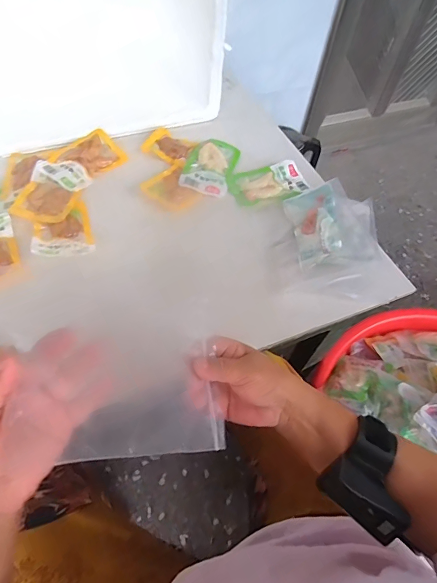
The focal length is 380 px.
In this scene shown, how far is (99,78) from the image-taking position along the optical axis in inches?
33.49

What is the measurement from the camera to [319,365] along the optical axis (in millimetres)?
795

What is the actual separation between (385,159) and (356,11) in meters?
0.572

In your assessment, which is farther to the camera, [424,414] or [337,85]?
[337,85]

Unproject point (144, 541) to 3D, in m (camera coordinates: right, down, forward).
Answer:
(-0.082, 0.280, 0.426)

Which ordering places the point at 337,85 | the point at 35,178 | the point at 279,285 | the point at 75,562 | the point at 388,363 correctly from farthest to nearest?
the point at 337,85 > the point at 388,363 > the point at 35,178 > the point at 279,285 > the point at 75,562

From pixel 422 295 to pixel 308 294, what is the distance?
78.0 centimetres

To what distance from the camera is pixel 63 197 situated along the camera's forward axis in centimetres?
60.2

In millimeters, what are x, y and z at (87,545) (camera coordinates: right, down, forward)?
(-135, 262, 392)

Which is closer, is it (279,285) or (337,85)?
(279,285)

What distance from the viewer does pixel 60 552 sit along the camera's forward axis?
0.378 m

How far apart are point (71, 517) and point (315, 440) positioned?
268 mm

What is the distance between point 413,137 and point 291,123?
607mm

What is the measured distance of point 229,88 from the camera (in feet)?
2.769

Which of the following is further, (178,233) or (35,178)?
(35,178)

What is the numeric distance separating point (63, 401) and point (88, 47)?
861mm

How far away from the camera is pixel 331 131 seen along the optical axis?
1.440 m

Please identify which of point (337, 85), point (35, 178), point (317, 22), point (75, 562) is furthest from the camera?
point (337, 85)

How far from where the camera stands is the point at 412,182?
1465 millimetres

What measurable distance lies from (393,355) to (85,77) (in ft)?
2.956

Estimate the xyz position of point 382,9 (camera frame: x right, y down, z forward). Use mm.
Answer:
(501, -862, 1164)

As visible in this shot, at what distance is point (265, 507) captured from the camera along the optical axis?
0.449 meters

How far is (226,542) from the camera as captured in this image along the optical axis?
764 mm
